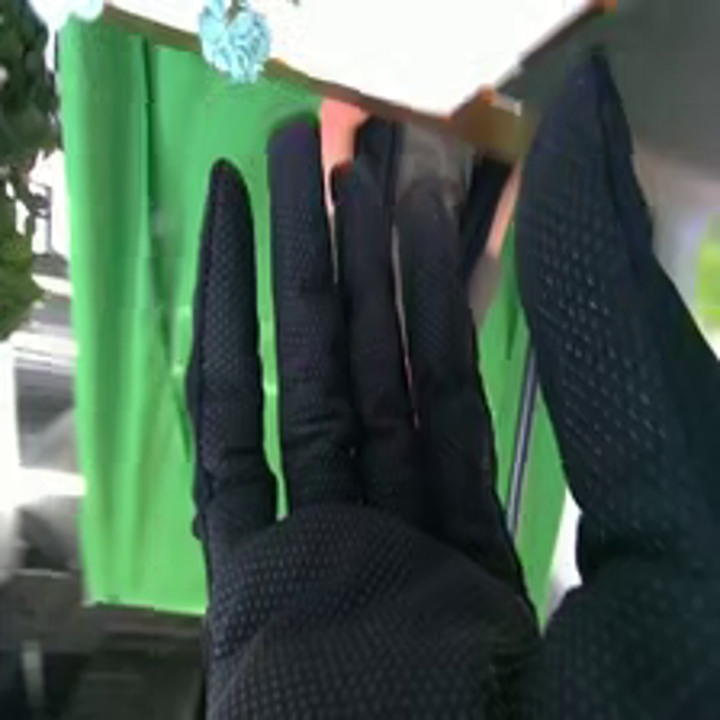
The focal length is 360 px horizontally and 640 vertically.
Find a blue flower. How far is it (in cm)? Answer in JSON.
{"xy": [239, 40], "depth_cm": 21.9}
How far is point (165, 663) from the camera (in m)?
2.546
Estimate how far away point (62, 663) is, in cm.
251.3
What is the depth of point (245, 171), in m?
1.257
